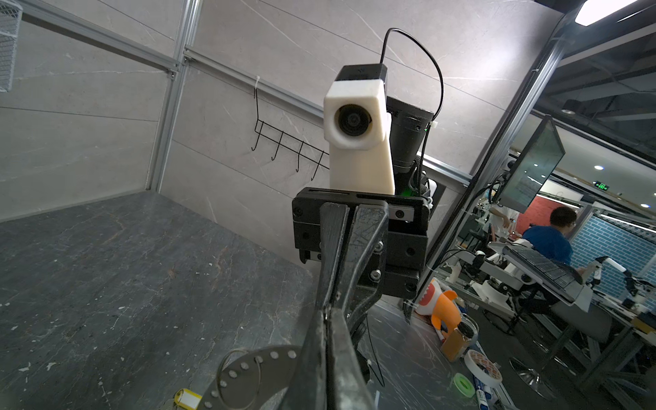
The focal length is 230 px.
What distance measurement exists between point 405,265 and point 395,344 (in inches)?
23.81

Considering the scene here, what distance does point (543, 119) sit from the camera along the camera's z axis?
50.5cm

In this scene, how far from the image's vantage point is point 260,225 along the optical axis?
0.863 m

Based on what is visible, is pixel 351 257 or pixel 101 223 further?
pixel 101 223

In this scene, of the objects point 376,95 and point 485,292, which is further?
point 485,292

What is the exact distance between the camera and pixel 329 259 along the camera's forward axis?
127mm

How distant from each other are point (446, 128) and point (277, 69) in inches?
21.89

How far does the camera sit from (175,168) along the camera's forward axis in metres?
0.866

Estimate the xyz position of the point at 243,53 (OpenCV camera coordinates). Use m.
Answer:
(-0.275, -0.429, 0.750)

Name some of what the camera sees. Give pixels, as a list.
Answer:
- yellow-tagged key (188, 399)

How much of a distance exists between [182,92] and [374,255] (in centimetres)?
92.5

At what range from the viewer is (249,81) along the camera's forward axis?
2.415 ft

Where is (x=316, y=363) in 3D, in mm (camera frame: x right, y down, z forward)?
(-3, 46, 67)

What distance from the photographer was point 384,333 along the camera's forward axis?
667 mm

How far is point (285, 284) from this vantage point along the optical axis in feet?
2.256

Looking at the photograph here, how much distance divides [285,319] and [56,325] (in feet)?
1.320

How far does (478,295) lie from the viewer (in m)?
1.141

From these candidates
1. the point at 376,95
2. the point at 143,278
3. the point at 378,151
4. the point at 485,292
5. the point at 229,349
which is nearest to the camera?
the point at 376,95
